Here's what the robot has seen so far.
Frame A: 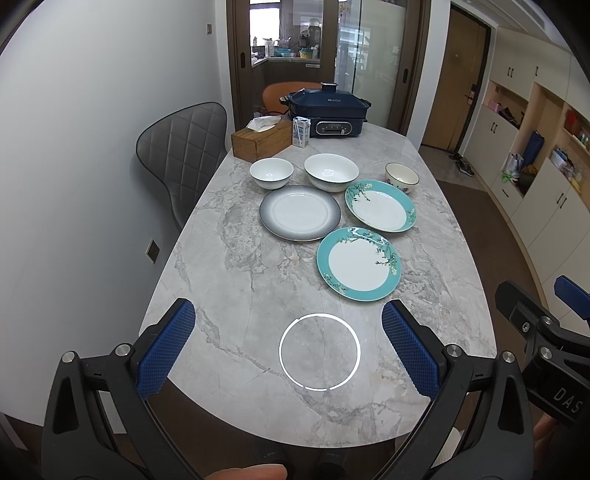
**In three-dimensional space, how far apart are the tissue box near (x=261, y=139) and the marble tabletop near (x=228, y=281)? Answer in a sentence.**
My estimate is 46.2 centimetres.

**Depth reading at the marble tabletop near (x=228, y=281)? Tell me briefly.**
Roughly 45.5 centimetres.

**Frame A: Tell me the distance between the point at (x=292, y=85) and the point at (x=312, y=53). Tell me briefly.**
About 73.7 centimetres.

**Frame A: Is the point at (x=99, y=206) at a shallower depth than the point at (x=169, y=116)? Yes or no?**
yes

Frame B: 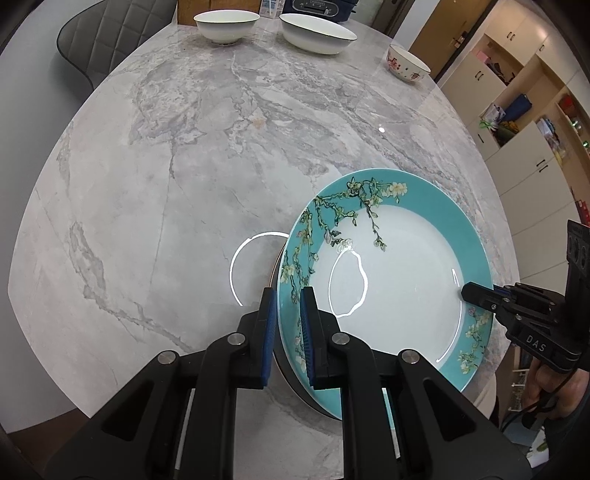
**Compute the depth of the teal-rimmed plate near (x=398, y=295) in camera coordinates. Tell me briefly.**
Depth: 16.9 centimetres.

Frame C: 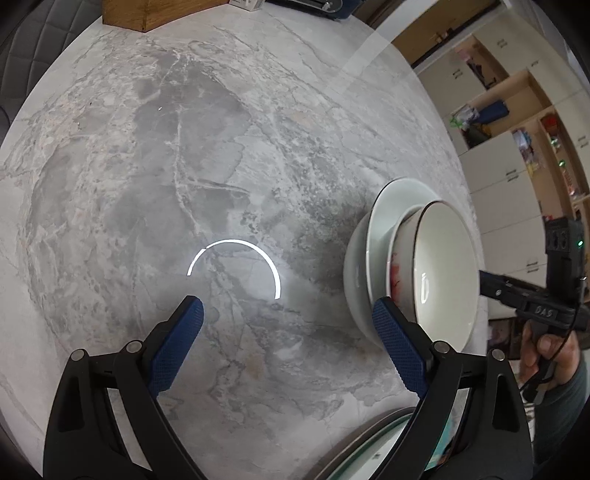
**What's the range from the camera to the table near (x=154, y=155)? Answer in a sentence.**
I'd say 15.7 centimetres.

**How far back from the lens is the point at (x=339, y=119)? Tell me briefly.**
Maybe 26.1 centimetres.

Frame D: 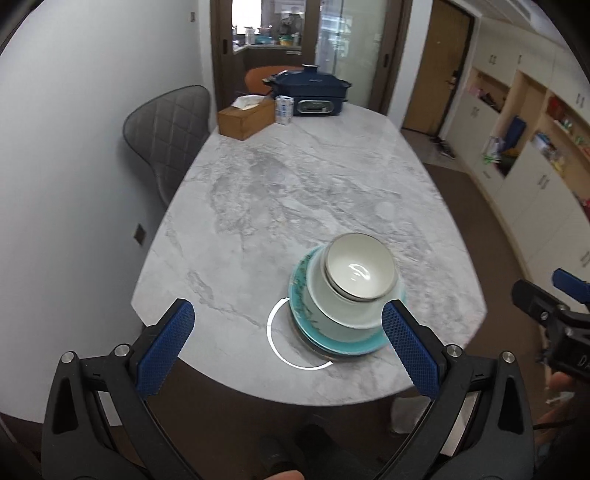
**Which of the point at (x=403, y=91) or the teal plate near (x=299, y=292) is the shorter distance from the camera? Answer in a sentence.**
The teal plate near (x=299, y=292) is closer to the camera.

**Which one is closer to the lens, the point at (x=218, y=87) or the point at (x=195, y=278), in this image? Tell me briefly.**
the point at (x=195, y=278)

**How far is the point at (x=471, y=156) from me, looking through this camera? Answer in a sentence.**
The depth is 238.0 centimetres.

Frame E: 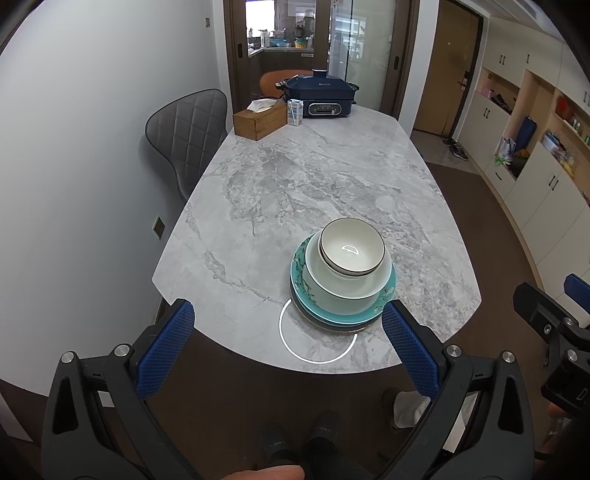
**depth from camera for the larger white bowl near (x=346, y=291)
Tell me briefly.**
About 35.9 centimetres from the camera.

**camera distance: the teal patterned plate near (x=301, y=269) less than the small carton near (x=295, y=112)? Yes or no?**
yes

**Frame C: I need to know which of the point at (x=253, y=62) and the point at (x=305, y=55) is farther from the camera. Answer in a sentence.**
It would be the point at (x=305, y=55).

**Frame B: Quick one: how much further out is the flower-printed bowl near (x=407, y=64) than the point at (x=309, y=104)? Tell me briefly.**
Roughly 8.5 centimetres.

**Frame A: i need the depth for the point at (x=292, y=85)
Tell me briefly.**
120.5 centimetres.

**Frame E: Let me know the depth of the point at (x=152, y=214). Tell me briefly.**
Approximately 104.2 centimetres.

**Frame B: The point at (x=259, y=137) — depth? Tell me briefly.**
24.5 centimetres, roughly.

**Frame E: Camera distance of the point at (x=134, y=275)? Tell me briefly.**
Roughly 91.3 centimetres.

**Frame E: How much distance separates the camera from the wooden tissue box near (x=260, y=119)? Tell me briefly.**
Approximately 75.2 centimetres.

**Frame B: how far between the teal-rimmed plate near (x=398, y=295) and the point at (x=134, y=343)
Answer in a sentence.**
My estimate is 22.4 centimetres.

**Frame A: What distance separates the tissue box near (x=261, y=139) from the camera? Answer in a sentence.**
The camera is 68.4 centimetres from the tissue box near (x=261, y=139).

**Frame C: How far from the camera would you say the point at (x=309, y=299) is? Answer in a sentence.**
It's roughly 18.5 centimetres from the lens.

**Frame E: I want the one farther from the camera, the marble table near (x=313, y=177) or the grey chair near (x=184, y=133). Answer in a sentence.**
The more distant is the grey chair.

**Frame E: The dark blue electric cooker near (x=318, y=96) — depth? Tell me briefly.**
Maybe 84.5 centimetres.

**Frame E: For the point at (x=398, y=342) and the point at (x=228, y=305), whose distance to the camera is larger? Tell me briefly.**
The point at (x=228, y=305).

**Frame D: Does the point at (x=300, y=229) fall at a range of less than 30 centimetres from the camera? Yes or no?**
no

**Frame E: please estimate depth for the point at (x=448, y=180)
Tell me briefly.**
Close to 208.7 centimetres.

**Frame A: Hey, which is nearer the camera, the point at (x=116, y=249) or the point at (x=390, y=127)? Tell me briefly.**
The point at (x=116, y=249), by the look of it.

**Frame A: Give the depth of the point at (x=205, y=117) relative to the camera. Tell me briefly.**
Looks like 89.9 centimetres.

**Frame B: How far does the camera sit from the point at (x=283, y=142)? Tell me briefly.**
25.0 centimetres.

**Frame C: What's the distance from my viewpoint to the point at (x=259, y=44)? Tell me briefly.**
24.8 centimetres from the camera.

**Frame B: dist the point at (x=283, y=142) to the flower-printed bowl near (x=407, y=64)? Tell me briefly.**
43.2 centimetres or so.

